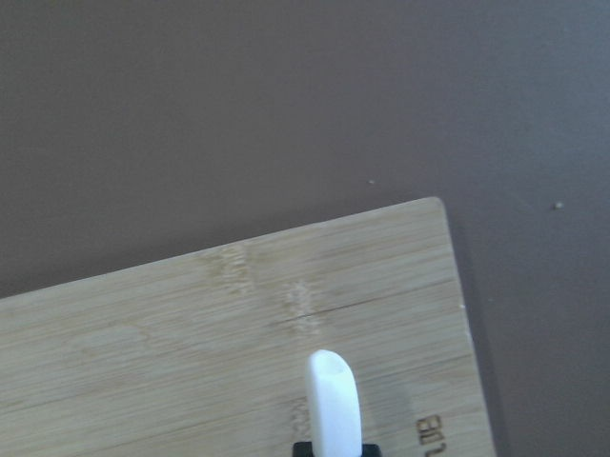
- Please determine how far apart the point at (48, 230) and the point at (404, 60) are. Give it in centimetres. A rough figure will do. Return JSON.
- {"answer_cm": 16}
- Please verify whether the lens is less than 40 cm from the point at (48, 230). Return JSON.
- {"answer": true}
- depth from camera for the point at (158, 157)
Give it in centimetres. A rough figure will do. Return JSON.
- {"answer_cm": 18}
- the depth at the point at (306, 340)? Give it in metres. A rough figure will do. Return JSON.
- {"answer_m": 0.17}
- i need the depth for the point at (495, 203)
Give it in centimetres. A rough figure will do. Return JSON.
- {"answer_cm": 19}
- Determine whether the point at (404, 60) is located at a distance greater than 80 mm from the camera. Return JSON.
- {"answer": true}
